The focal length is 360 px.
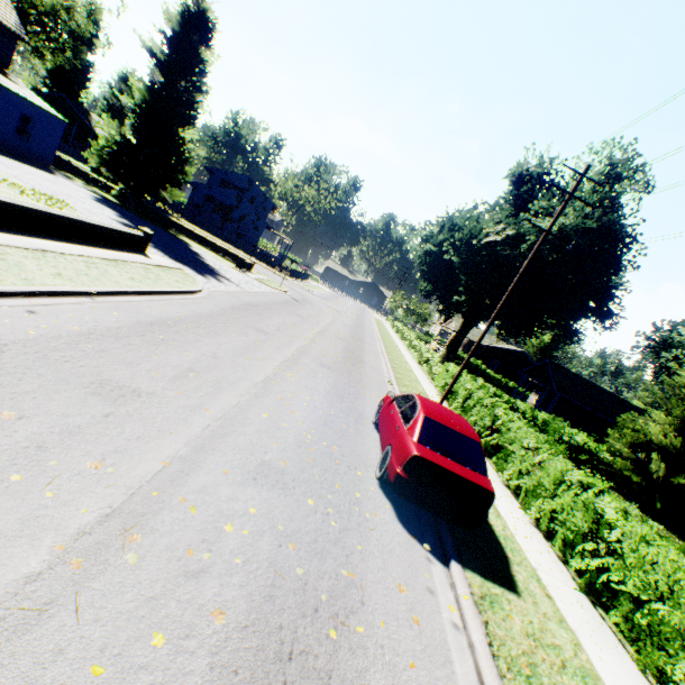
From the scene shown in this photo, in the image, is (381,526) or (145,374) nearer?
(381,526)

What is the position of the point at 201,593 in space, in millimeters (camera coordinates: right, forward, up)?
(-1289, 3229, -2292)

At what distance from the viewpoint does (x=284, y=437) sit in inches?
265

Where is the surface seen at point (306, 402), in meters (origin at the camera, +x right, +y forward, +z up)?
(-0.92, 8.93, -1.50)

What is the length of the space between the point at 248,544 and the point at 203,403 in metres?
2.98

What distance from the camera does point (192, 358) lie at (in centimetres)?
789

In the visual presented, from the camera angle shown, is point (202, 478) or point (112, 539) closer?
point (112, 539)

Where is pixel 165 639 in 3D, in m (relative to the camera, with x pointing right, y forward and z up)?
(-1.38, 2.75, -2.31)

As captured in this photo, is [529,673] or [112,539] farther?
[529,673]

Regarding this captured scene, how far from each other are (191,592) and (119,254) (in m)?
12.8

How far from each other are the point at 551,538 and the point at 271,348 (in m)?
9.12

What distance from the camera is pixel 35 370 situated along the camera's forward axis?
16.1ft

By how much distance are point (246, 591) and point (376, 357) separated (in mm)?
18577

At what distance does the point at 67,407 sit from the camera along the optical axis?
456cm

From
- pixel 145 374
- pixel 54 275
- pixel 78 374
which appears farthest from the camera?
pixel 54 275

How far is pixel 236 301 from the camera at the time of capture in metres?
15.8

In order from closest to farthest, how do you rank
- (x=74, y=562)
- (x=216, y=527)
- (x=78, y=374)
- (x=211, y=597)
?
(x=74, y=562) → (x=211, y=597) → (x=216, y=527) → (x=78, y=374)

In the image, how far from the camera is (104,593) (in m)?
2.83

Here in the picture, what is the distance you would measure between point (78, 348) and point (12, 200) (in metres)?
6.43

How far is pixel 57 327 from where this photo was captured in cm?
625

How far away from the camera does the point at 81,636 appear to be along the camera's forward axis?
8.25 ft

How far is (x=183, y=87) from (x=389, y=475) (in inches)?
1265

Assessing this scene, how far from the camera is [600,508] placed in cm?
758
